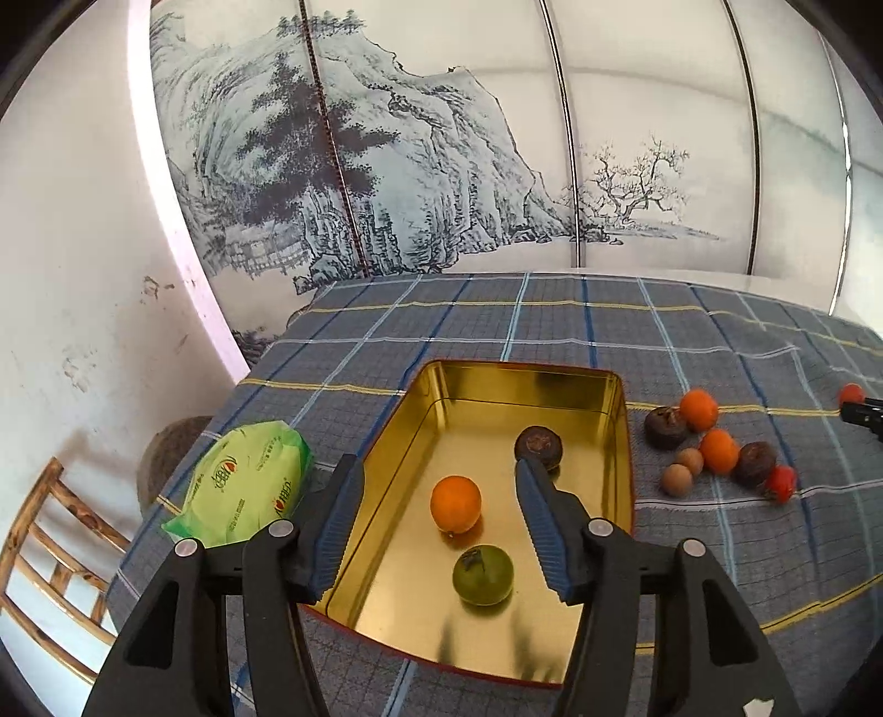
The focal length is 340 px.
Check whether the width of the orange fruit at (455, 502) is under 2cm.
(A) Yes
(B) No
(B)

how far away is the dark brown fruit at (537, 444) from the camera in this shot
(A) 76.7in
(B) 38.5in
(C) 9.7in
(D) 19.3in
(C)

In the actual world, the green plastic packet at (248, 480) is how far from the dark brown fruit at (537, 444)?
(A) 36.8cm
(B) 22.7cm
(B)

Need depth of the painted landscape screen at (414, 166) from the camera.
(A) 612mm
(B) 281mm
(A)

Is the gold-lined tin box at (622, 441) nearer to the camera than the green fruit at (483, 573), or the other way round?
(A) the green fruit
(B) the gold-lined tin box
(A)

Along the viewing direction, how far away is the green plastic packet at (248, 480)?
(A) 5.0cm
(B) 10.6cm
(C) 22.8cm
(C)

